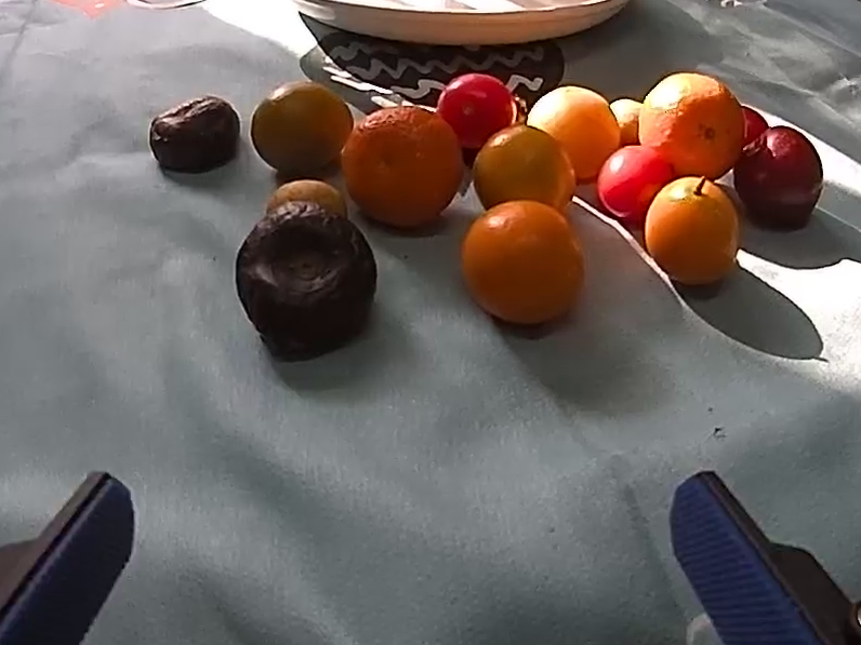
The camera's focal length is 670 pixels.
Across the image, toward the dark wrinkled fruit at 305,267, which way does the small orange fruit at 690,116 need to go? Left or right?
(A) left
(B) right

(A) left

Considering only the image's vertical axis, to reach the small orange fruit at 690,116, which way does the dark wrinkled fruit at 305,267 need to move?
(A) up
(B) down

(A) up

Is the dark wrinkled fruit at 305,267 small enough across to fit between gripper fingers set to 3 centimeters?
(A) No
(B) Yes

(A) No

